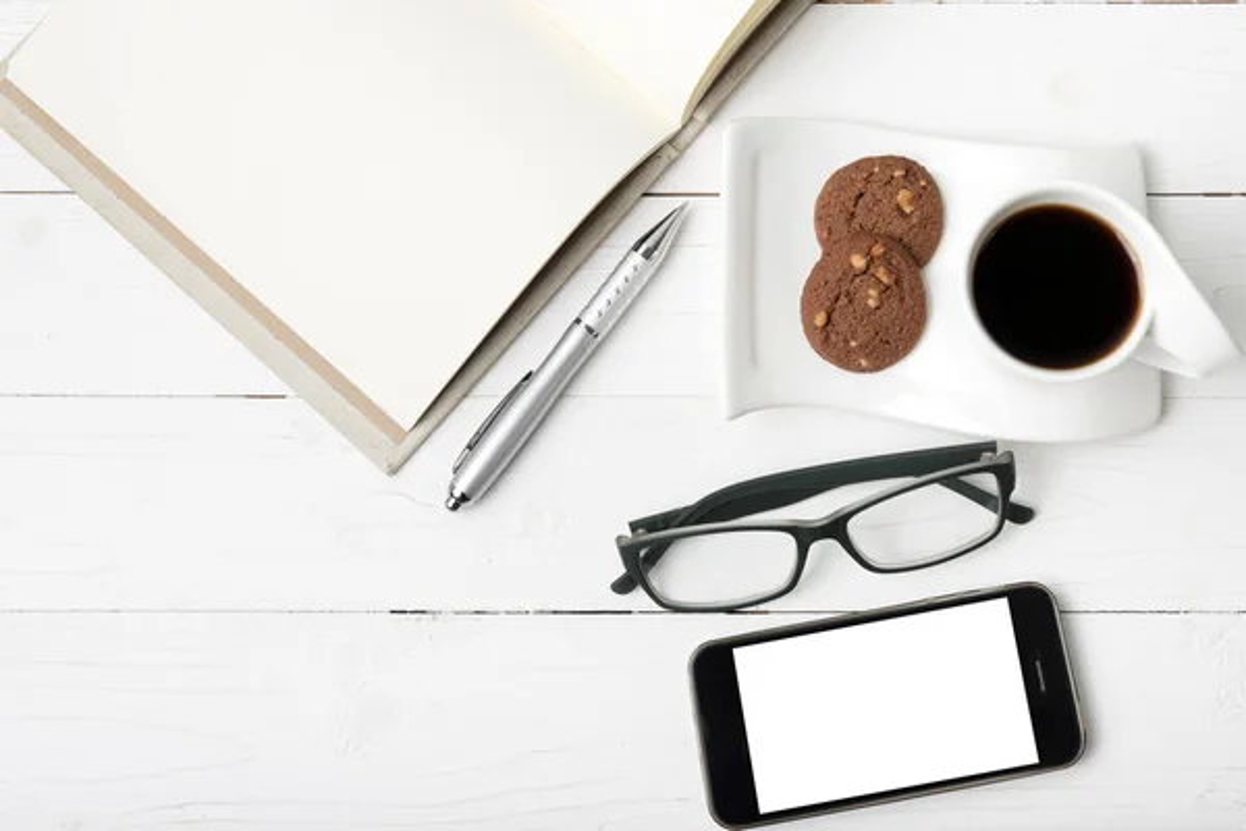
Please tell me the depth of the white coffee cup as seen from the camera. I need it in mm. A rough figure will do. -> 487mm
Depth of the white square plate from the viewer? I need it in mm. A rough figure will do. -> 526mm
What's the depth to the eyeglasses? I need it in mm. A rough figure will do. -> 559mm
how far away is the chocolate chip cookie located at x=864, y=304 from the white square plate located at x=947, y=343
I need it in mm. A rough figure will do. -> 31mm
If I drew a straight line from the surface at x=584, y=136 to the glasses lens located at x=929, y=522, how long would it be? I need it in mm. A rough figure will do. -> 175mm
